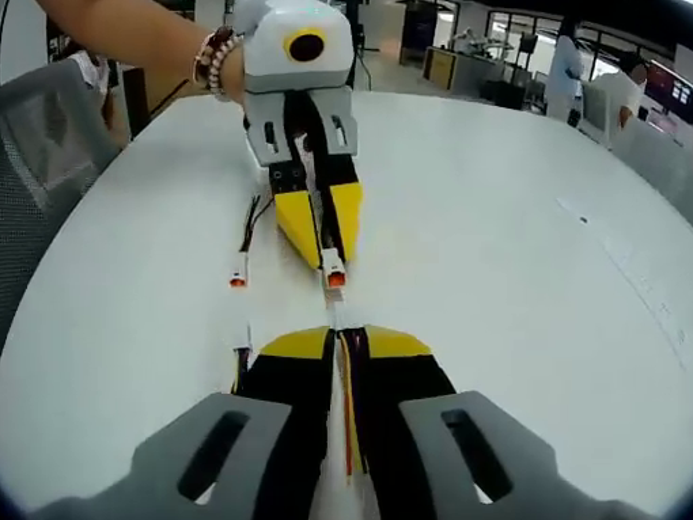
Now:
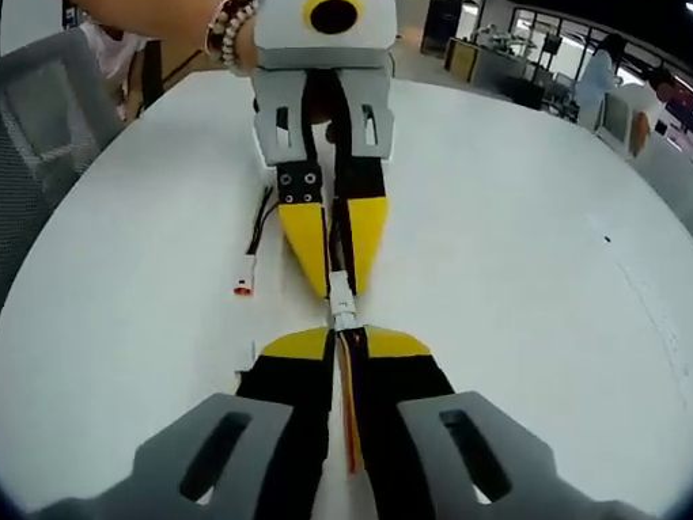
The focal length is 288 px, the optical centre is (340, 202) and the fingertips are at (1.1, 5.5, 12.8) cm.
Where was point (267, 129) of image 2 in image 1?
[257, 139]
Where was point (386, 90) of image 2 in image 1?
[349, 103]
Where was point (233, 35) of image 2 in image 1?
[218, 66]
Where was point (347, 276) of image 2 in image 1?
[337, 252]
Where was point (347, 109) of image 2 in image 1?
[320, 119]
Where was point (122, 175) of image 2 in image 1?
[122, 191]
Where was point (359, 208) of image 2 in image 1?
[340, 193]
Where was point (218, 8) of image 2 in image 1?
[204, 43]
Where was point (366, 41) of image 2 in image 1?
[332, 65]
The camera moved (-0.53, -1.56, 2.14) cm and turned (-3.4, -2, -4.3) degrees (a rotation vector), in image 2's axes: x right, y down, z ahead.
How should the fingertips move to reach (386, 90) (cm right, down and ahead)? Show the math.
In image 1: (349, 103)
Lens distortion: too large to triangulate
Depth by eye ≈ 16.0 cm
Right of the camera ≈ 2.7 cm
Down from the camera ≈ -6.7 cm
From the fingertips = (right, down, depth) - fingertips = (2.7, -6.7, 16.0) - (1.1, 5.5, 12.8) = (1.6, -12.2, 3.2) cm
Is that point where the fingertips would close? no
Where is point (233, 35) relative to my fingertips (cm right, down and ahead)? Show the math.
In image 1: (218, 66)
Lens distortion: too large to triangulate
Depth by eye ≈ 18.0 cm
Right of the camera ≈ -8.2 cm
Down from the camera ≈ -12.6 cm
From the fingertips = (right, down, depth) - fingertips = (-8.2, -12.6, 18.0) - (1.1, 5.5, 12.8) = (-9.3, -18.1, 5.2) cm
Is that point where the fingertips would close? no
